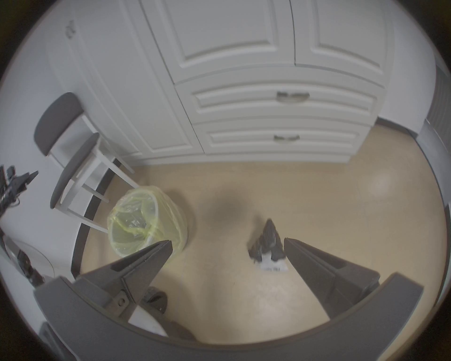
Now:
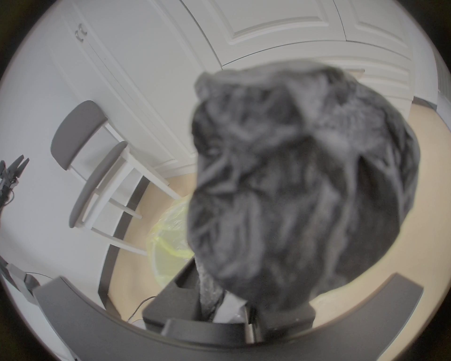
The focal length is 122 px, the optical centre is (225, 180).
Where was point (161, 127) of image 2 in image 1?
[128, 124]
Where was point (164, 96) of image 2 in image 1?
[130, 101]
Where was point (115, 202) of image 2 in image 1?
[87, 187]
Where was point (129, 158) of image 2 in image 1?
[98, 154]
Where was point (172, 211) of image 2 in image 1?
[126, 198]
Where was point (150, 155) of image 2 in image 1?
[119, 145]
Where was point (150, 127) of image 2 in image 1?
[119, 123]
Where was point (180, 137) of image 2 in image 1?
[143, 135]
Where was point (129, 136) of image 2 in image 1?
[101, 127]
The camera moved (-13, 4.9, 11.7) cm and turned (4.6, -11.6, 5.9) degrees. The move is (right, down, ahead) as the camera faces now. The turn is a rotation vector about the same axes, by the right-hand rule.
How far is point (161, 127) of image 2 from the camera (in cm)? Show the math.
Match in image 1: (128, 124)
Lens distortion: too large to triangulate
Estimated depth ≈ 51.0 cm
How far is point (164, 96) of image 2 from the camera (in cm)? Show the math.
Match in image 1: (130, 101)
Lens distortion: too large to triangulate
Estimated depth ≈ 38.4 cm
